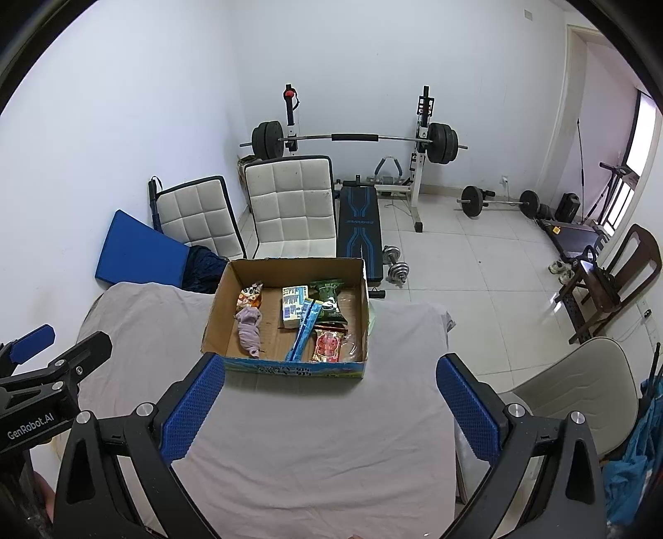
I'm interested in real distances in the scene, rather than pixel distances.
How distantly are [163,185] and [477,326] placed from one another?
6.383 feet

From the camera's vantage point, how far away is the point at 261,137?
61.14 inches

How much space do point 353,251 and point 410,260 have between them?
0.428 m

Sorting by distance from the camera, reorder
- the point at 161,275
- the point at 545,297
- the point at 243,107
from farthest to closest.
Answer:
the point at 243,107, the point at 545,297, the point at 161,275

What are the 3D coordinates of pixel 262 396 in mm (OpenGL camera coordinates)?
(-148, -249, -496)

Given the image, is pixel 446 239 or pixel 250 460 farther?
pixel 446 239

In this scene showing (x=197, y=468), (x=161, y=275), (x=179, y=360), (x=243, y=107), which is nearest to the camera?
(x=197, y=468)

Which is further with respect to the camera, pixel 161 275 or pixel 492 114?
pixel 492 114

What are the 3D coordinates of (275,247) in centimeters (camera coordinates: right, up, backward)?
(-27.6, 16.3, -125.3)

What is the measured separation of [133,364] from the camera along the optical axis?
20.50 inches

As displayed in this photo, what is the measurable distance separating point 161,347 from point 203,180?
2.520 ft

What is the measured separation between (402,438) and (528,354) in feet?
4.402

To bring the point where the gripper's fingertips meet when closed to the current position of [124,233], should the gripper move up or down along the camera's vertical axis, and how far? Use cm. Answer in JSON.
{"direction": "up", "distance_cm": 22.4}

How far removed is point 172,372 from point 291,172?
90.5cm

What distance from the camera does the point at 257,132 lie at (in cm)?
155.7

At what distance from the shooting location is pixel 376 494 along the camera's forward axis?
35.3cm

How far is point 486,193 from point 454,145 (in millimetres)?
933

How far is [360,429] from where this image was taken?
44.7 centimetres

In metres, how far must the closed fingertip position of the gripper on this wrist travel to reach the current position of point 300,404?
0.424

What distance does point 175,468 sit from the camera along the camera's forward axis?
1.196 ft

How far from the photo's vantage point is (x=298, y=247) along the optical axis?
1.243m

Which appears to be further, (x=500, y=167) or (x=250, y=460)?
(x=500, y=167)

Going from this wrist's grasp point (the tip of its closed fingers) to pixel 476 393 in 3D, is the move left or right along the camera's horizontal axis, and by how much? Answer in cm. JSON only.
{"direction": "right", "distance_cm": 5.2}

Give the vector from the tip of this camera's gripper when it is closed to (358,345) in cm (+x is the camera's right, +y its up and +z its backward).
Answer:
(6.1, -11.0, -42.6)

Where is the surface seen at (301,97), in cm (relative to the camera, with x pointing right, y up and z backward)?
(-23.8, 146.3, -164.7)

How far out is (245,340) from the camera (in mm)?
530

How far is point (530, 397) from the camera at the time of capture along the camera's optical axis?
62.7 centimetres
